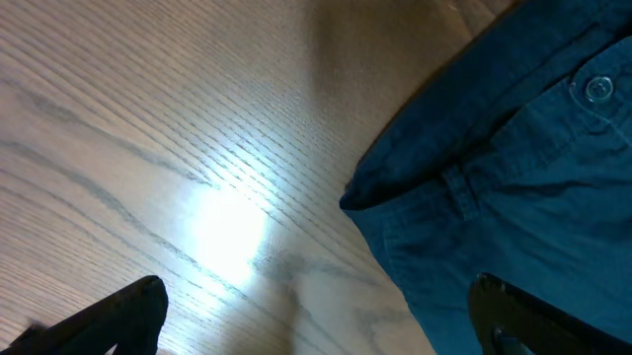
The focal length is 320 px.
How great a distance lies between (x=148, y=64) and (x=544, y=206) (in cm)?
30.0

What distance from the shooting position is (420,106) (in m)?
0.219

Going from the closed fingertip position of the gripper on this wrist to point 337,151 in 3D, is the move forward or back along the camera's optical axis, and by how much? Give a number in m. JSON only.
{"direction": "forward", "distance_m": 0.135}

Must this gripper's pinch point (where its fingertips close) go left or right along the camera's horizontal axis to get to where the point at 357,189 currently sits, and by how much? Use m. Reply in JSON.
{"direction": "right", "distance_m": 0.030}

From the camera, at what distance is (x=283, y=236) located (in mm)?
251

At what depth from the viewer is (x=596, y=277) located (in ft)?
0.853

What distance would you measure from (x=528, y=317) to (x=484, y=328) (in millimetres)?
21

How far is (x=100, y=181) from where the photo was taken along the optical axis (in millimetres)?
237

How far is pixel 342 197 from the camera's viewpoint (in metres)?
0.239

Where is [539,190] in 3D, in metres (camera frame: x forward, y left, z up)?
(0.234, -0.162, -0.009)

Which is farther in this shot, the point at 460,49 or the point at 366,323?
the point at 366,323

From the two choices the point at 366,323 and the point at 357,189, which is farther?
the point at 366,323

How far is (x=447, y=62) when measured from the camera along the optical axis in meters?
0.212

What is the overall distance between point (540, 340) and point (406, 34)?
0.190 metres

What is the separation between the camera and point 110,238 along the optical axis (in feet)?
0.825

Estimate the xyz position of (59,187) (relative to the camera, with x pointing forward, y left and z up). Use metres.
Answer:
(0.239, 0.195, -0.007)

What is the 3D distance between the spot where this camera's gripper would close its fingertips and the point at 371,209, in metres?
0.142

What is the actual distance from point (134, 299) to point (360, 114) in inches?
7.00

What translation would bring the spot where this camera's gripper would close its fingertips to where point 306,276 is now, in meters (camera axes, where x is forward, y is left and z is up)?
(0.167, 0.009, -0.047)

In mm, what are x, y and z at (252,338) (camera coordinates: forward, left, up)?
(282, 59, -142)

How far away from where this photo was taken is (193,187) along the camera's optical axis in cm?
23.9

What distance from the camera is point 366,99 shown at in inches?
8.64

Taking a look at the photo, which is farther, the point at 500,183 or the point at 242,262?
the point at 242,262

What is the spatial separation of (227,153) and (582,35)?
0.247 metres

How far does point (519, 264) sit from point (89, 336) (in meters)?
0.285
